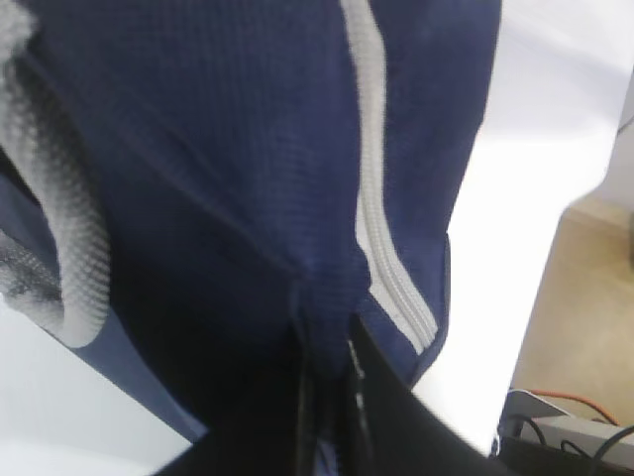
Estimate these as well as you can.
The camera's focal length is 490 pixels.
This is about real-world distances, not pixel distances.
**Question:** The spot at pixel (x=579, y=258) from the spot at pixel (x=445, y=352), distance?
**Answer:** ~41.3 in

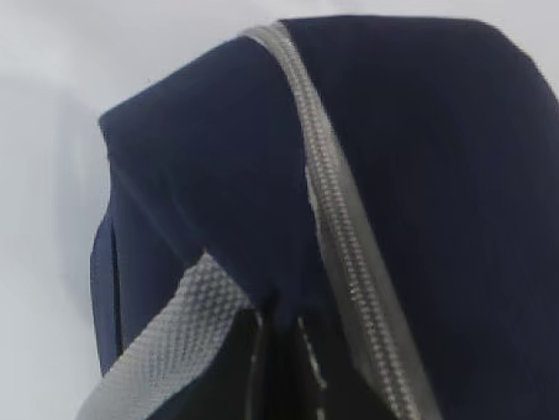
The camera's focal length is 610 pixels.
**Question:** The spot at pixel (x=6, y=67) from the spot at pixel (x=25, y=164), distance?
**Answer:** ~2.3 in

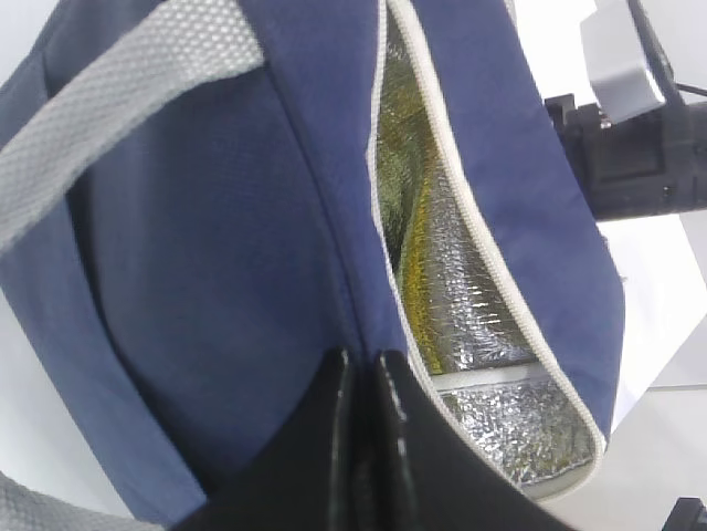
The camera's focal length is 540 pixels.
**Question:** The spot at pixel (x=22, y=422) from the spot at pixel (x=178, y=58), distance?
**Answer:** ~8.8 in

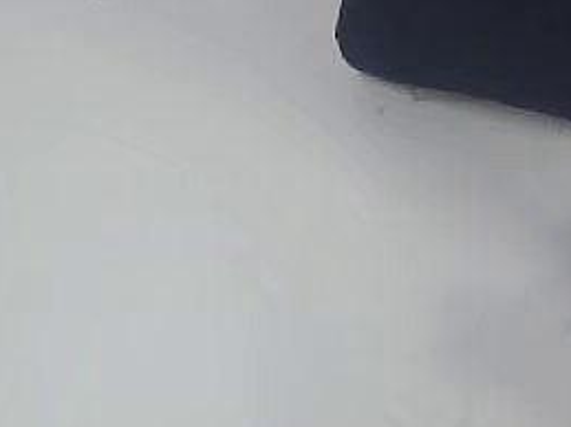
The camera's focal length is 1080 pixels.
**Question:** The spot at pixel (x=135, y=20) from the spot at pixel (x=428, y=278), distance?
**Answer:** ~8.3 in

